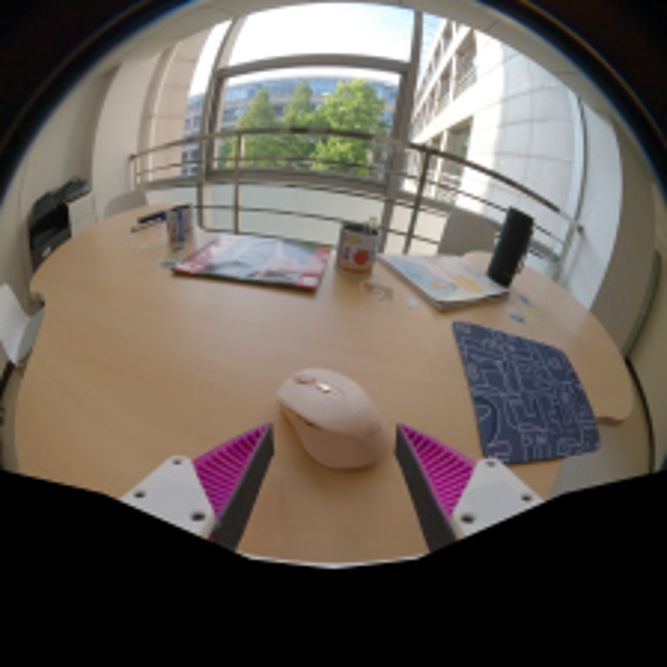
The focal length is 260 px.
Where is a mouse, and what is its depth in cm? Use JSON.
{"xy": [334, 421], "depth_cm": 19.1}
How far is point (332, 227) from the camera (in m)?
1.795
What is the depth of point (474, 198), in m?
1.403
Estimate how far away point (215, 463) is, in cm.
9.8
